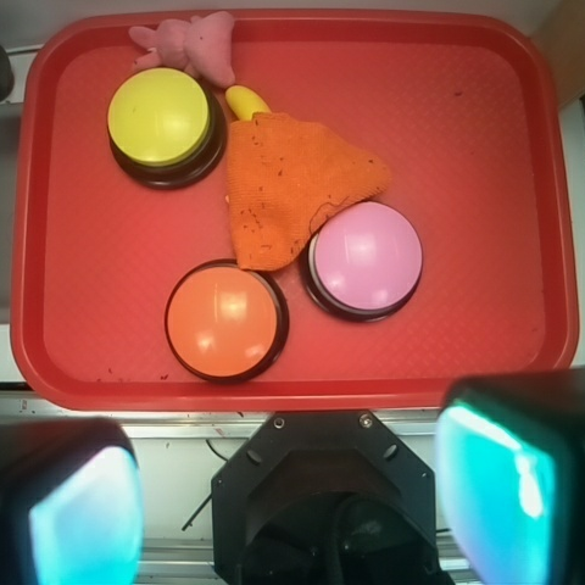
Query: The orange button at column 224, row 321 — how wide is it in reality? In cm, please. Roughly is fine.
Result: around 8 cm
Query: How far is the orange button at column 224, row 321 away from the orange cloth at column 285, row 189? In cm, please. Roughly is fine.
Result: around 10 cm
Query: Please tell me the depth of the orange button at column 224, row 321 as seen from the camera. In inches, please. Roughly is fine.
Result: around 11 in
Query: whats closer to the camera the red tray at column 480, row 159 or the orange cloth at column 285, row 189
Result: the orange cloth
